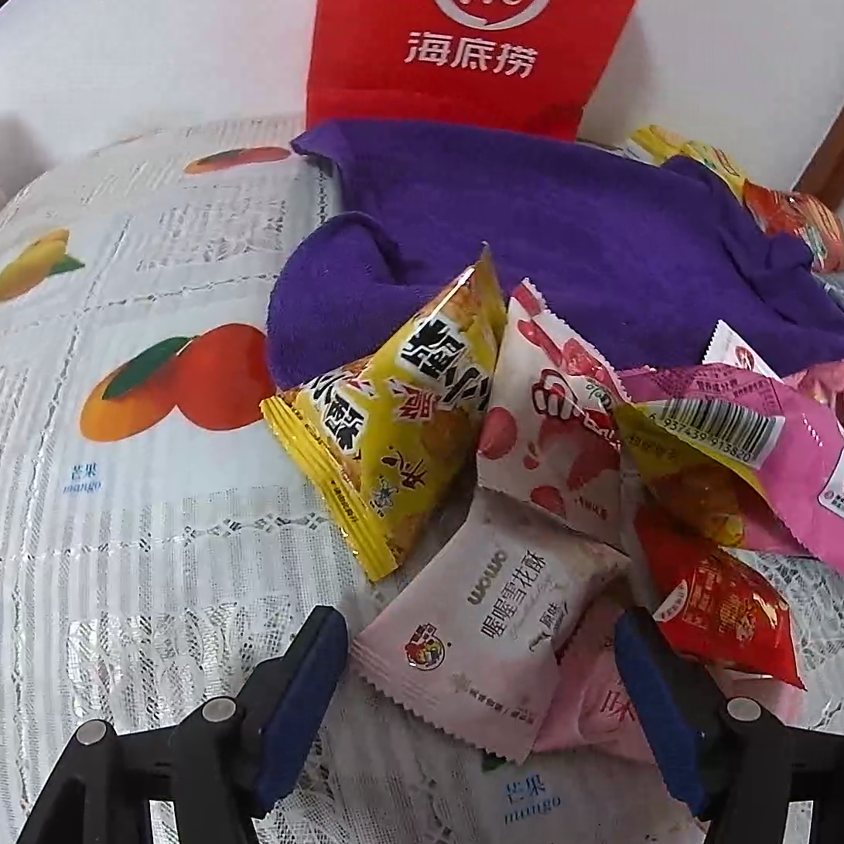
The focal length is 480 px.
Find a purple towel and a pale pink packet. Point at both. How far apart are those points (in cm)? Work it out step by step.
Purple towel: pixel (641, 252), depth: about 27.2 cm
Pale pink packet: pixel (465, 647), depth: about 11.5 cm
Gap in the image plane: about 22.5 cm
Depth gap = 27.2 - 11.5 = 15.7 cm
Distance = sqrt(gap in the image plane^2 + depth gap^2) = sqrt(22.5^2 + 15.7^2) = 27.4 cm
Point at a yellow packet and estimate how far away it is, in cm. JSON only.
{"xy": [383, 431], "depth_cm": 12.4}
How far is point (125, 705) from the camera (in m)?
0.10
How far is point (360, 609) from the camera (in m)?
0.13
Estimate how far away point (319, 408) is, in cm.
13.4
